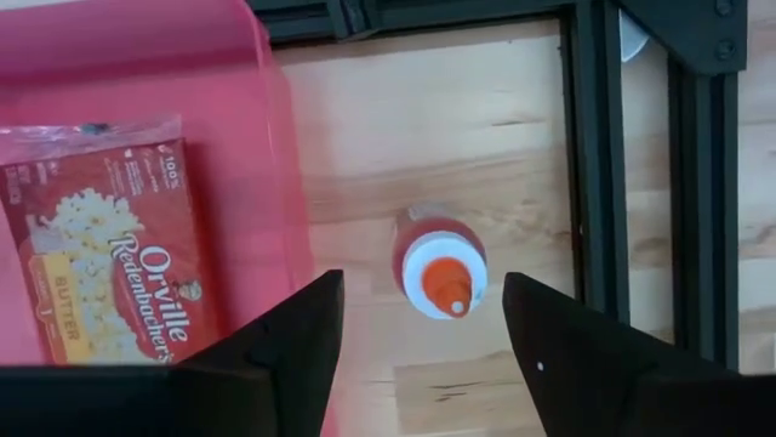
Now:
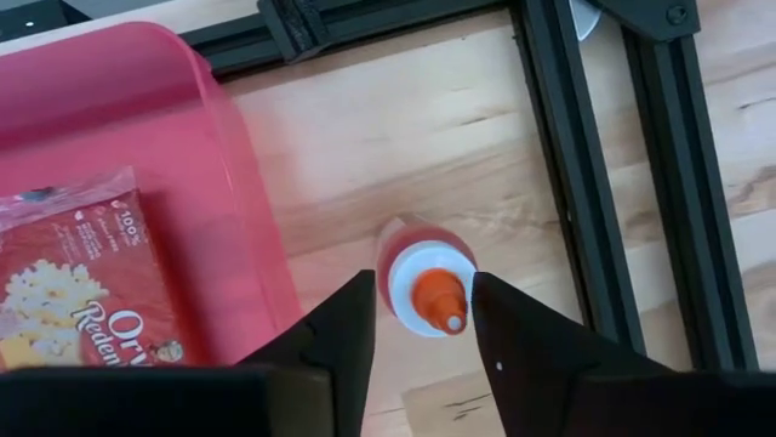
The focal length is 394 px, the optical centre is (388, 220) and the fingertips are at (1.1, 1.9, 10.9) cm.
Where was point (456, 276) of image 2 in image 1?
[465, 266]
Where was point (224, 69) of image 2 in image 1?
[279, 38]
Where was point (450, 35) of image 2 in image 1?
[498, 37]
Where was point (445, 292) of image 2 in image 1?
[453, 280]
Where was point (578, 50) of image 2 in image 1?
[620, 69]
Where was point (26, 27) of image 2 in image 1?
out of view
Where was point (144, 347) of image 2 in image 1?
[168, 283]
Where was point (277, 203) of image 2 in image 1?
[307, 172]
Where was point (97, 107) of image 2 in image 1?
[160, 56]
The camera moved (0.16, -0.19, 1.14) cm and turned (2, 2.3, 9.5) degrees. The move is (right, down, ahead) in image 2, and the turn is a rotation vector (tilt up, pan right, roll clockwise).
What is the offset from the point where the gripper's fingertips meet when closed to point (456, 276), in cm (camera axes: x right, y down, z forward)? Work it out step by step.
In image 1: (465, 266)
Lens distortion: small
With the camera's turn undone = (465, 266) rotated by (-2, -2.3, -9.5) degrees = (457, 268)
Disparity in y = 268 - 276 = -8 px, too small to triangulate
Depth by eye ~ 11.1 cm
Right of the camera = (x - centre x) * depth / focal length = (456 - 388) * 11.1 / 394 = 1.9 cm
Down from the camera = (y - centre y) * depth / focal length = (276 - 220) * 11.1 / 394 = 1.6 cm
From the fingertips = (right, down, depth) - fingertips = (1.9, 1.6, 11.1) - (1.1, 1.9, 10.9) = (0.8, -0.3, 0.2) cm
Between the fingers? yes
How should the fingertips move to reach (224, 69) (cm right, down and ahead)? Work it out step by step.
In image 1: (279, 38)
Lens distortion: small
With the camera's turn undone = (279, 38) rotated by (-2, -2.3, -9.5) degrees = (236, 74)
Disparity in x = 236 - 224 = 12 px
Pixels from centre = 236 - 388 = -152 px
Depth = (focal length * move right - pixels from centre * move ahead) / disparity = (394 * 0.16 - (-152) * 1.14) / 12 = (63.04 - (-173.28)) / 12 = 236.32 / 12 = 19.7 cm
Right of the camera = (x - centre x) * depth / focal length = (224 - 388) * 19.7 / 394 = -8.2 cm
Down from the camera = (y - centre y) * depth / focal length = (69 - 220) * 19.7 / 394 = -7.5 cm
From the fingertips = (right, down, depth) - fingertips = (-8.2, -7.5, 19.7) - (1.1, 1.9, 10.9) = (-9.3, -9.4, 8.8) cm
Between the fingers? no
